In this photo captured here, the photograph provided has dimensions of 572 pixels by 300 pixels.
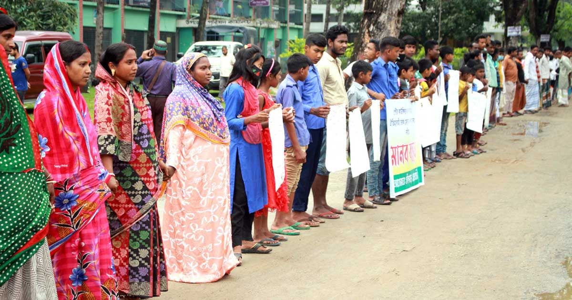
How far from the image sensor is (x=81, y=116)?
384 cm

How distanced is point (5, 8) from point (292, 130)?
725 inches

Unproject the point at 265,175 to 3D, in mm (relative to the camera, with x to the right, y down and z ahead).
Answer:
(-186, 224, 5996)

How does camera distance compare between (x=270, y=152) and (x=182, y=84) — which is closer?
(x=182, y=84)

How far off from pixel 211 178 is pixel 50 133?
161 centimetres

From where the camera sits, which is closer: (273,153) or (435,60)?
(273,153)

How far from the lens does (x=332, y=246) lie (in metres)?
6.35

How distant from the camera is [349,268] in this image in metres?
5.61

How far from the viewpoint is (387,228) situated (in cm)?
706

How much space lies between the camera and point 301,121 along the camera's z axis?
669 centimetres

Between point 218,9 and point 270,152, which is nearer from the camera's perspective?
point 270,152

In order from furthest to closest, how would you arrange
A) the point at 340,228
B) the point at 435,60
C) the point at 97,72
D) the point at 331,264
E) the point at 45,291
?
the point at 435,60 > the point at 340,228 > the point at 331,264 > the point at 97,72 > the point at 45,291

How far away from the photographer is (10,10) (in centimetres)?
2230

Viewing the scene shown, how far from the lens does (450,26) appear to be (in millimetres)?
43500

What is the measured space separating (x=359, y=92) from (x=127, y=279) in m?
4.21

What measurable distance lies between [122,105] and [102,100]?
5.1 inches

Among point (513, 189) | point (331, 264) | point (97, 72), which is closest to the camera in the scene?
point (97, 72)

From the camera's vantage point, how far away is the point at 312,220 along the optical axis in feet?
23.7

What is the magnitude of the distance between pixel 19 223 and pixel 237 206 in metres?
2.79

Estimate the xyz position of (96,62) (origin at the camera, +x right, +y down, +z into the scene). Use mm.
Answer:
(-7240, -3334, 25531)

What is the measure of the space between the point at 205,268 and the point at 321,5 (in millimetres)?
66847

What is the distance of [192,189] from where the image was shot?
5023 millimetres

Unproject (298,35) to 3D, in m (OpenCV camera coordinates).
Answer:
(1.00, -9.39, 54.88)
